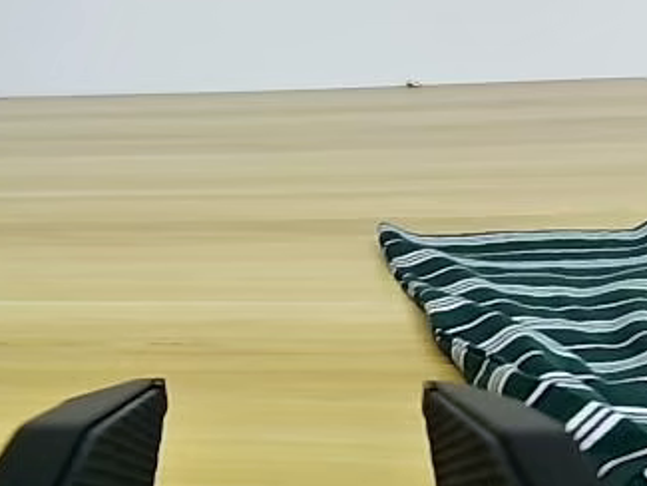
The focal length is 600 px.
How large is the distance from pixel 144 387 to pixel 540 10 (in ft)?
2.40

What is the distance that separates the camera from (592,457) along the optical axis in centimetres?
17.1

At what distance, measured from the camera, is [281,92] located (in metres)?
0.75

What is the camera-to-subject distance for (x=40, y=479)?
6.1cm

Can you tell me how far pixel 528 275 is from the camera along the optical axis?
30.2cm

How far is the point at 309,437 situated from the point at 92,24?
0.69m

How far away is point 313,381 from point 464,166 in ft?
0.97

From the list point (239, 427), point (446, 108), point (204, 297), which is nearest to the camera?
point (239, 427)

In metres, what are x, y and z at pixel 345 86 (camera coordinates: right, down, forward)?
(0.024, -0.182, 0.760)

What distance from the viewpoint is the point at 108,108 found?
68.0cm

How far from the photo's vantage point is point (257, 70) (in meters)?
0.76

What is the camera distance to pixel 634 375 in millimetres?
222

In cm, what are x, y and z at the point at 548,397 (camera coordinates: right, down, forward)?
(7.1, 4.9, 19.1)

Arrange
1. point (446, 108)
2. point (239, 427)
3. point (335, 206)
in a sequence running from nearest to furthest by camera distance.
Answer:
point (239, 427)
point (335, 206)
point (446, 108)

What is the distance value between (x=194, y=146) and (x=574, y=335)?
1.282 ft

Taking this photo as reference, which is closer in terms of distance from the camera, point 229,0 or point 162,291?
point 162,291

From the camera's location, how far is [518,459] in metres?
0.07

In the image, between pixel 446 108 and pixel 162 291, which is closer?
pixel 162 291

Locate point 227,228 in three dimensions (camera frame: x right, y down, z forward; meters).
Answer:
(-0.060, -0.009, 0.381)

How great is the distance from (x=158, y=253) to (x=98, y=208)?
0.10 metres

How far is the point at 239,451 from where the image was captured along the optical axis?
0.20 m

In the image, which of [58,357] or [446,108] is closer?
[58,357]
